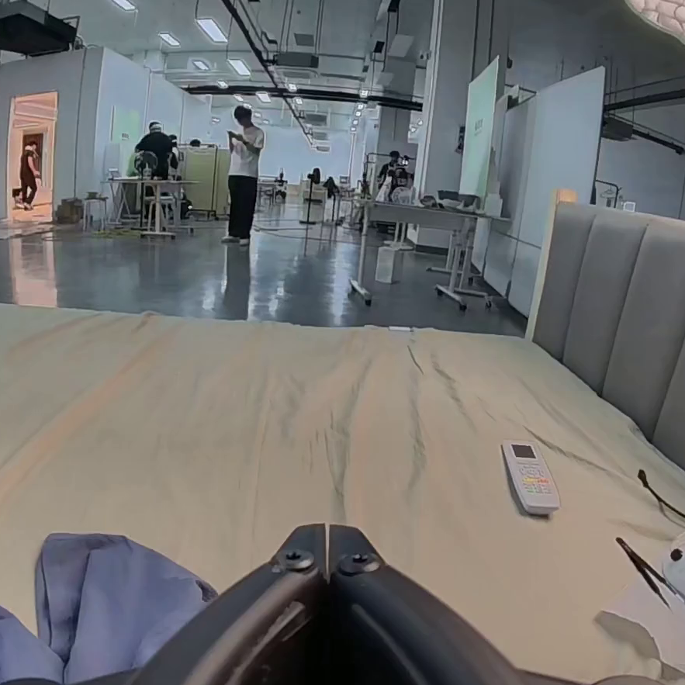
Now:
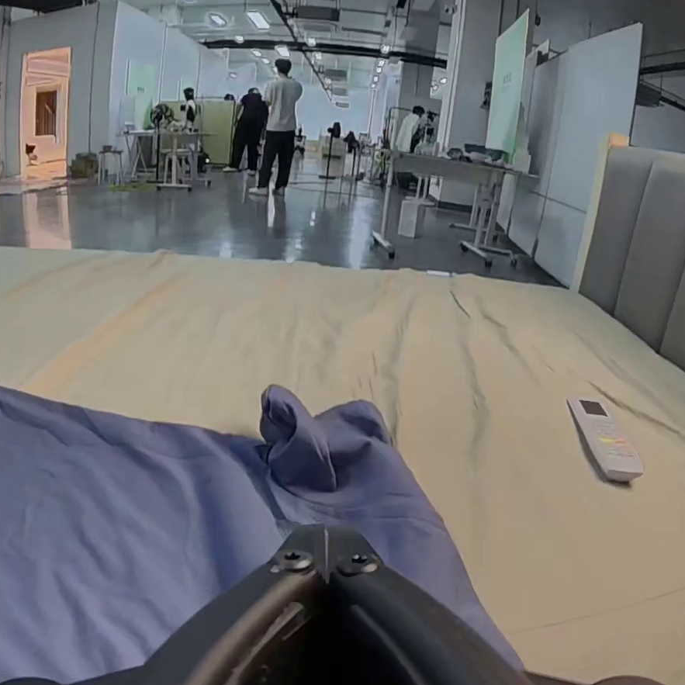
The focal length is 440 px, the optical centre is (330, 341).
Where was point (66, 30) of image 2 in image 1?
[53, 75]
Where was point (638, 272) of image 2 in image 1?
[581, 321]
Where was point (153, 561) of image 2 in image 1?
[147, 578]
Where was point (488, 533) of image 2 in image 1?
[412, 558]
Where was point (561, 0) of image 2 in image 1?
[533, 40]
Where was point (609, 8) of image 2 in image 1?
[582, 44]
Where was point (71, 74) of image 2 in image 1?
[58, 118]
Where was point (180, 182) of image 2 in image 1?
[163, 230]
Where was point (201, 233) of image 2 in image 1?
[184, 282]
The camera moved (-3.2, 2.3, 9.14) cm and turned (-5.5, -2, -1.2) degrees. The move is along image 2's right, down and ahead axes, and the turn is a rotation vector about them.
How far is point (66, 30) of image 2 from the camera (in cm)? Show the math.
Match in image 1: (53, 75)
Lens distortion: too large to triangulate
Depth by eye ~ 493.0 cm
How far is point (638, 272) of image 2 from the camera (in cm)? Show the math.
Match in image 1: (581, 321)
Lens distortion: too large to triangulate
Depth by eye ~ 67.9 cm
